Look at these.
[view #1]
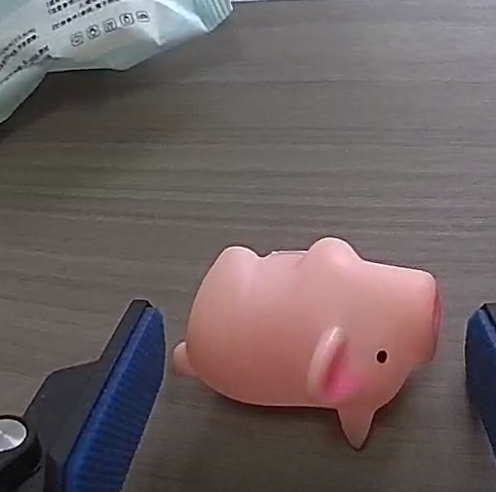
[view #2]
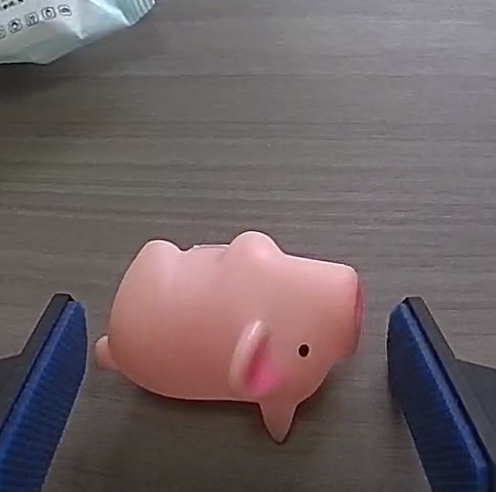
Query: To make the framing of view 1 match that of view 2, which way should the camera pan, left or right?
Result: right
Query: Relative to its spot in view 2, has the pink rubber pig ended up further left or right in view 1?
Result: right
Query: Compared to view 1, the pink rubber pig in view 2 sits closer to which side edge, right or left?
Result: left
